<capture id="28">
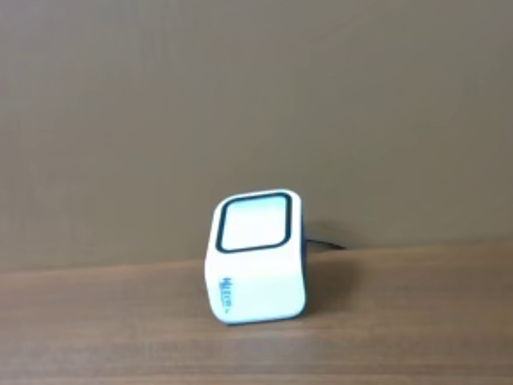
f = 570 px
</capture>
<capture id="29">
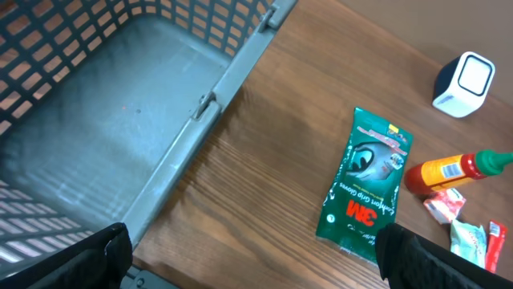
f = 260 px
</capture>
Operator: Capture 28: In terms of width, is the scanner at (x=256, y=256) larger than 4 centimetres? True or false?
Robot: true
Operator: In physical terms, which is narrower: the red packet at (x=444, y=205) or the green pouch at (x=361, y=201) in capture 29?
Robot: the red packet
